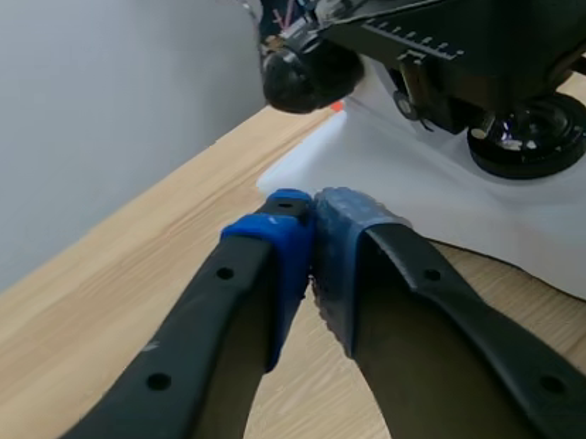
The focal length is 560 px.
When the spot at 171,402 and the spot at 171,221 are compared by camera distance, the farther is the spot at 171,221.
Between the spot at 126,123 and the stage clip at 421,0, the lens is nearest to the stage clip at 421,0.
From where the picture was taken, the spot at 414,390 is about 0.093 m away.
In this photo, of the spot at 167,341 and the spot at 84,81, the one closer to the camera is the spot at 167,341.
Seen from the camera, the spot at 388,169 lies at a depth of 0.382 m.
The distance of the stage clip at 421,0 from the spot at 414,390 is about 0.205 m.
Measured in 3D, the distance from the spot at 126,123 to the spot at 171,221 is 0.905 m.
